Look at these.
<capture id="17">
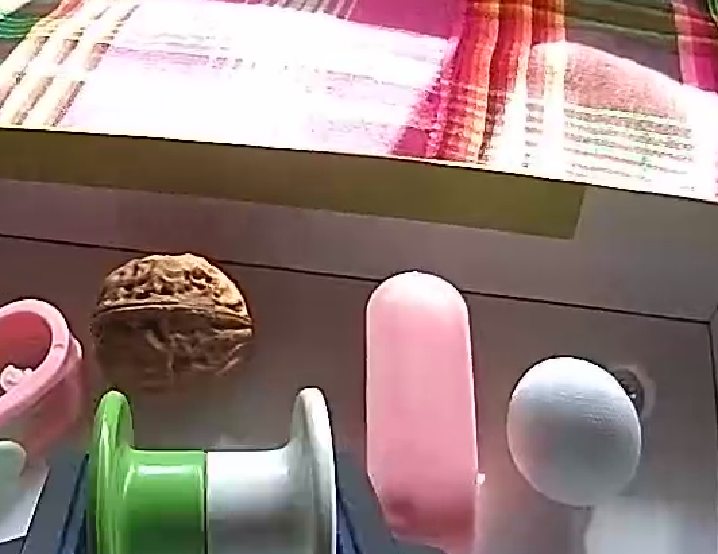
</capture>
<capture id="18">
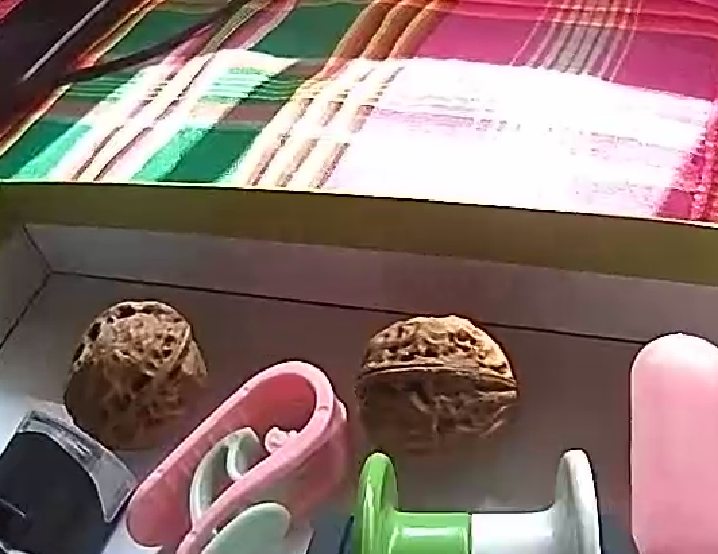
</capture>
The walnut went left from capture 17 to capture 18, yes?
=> No
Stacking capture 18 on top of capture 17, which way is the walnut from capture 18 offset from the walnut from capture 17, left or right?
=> Right
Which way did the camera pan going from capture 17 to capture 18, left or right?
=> Left
